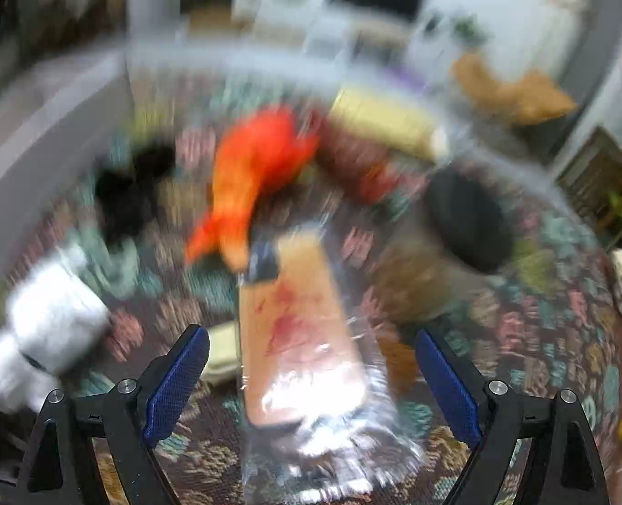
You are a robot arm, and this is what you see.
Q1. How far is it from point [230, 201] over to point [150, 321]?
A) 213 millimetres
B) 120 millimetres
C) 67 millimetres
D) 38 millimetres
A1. B)

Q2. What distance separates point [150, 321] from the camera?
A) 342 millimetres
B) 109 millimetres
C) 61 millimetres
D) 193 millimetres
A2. D)

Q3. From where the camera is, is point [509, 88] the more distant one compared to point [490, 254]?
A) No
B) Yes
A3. B)

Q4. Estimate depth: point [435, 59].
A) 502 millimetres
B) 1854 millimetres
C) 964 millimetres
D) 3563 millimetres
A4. B)

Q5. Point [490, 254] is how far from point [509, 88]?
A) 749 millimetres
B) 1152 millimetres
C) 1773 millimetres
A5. C)

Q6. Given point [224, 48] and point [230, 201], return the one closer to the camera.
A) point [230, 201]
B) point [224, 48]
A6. A)

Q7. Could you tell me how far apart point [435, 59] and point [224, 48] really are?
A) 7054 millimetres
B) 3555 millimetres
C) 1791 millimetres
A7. C)

